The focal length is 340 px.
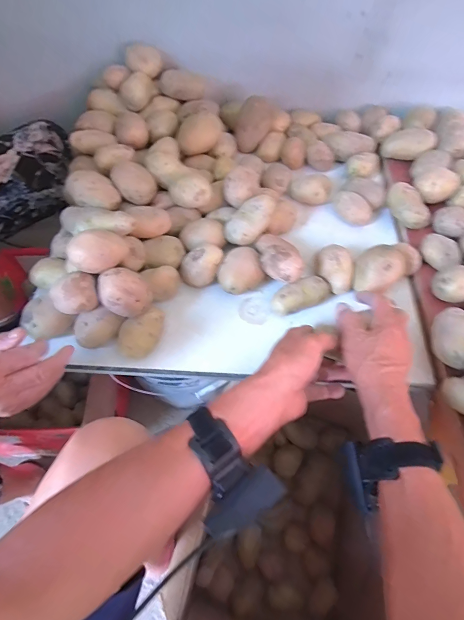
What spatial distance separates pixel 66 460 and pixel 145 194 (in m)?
0.396

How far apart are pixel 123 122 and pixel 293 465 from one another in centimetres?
75.7

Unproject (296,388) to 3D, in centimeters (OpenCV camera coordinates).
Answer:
(6.5, 7.9, 34.4)

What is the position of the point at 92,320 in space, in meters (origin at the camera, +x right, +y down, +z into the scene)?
(-0.187, 0.013, 0.459)

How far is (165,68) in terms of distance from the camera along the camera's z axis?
642mm

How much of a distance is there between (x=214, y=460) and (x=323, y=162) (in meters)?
0.587

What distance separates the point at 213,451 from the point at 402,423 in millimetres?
178

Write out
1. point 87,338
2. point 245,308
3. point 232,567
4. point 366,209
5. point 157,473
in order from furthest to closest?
point 232,567
point 366,209
point 245,308
point 87,338
point 157,473

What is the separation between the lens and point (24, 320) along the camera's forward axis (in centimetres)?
45.6

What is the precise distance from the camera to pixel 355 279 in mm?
519

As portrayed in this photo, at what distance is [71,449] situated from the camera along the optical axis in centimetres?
32.7

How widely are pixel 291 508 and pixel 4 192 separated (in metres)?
0.860

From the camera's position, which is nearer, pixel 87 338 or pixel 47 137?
pixel 87 338

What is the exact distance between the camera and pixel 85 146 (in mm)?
608

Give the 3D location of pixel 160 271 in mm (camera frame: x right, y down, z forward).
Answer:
(-103, -55, 492)

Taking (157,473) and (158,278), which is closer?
(157,473)

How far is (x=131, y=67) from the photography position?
0.624 m

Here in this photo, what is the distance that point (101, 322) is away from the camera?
45.9 cm

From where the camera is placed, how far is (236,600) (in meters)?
0.612

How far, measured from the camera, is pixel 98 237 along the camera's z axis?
1.387 ft

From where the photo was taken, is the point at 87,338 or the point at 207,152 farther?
the point at 207,152

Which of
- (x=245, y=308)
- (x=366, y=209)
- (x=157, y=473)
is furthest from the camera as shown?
(x=366, y=209)

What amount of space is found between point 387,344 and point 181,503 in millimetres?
267
